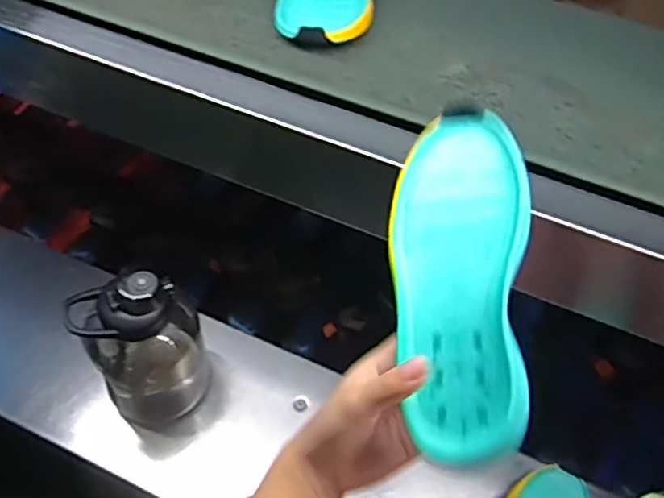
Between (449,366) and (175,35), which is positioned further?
(175,35)

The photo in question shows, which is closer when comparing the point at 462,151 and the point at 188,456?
the point at 462,151

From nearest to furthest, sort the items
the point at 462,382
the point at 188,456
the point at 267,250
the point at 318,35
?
the point at 462,382 → the point at 318,35 → the point at 188,456 → the point at 267,250

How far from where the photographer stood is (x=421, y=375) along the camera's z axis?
36.1 cm

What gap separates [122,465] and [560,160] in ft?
2.01

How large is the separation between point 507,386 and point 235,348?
0.54 m

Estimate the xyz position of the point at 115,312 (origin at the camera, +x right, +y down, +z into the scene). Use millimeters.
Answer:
(-226, 66, 649)

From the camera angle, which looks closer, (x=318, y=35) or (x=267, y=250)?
(x=318, y=35)

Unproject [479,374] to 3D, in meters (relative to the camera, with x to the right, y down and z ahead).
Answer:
(0.089, 0.075, 0.378)

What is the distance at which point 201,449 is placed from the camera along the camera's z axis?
2.577 feet

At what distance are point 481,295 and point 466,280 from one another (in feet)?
0.04

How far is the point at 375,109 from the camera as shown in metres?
0.54

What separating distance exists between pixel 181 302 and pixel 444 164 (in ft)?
1.45

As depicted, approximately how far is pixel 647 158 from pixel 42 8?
0.57m

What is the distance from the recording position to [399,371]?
0.36 metres

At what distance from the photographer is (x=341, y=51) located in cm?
59.2

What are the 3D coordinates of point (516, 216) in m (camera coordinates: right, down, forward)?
(0.116, -0.021, 0.395)

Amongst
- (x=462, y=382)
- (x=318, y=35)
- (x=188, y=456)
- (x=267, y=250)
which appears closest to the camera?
(x=462, y=382)

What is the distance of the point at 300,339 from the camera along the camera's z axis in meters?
0.93

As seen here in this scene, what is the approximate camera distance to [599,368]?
0.86 m

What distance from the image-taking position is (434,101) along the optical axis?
0.56 m

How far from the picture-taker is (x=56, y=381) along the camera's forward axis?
0.82 meters

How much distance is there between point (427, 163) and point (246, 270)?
1.739 feet
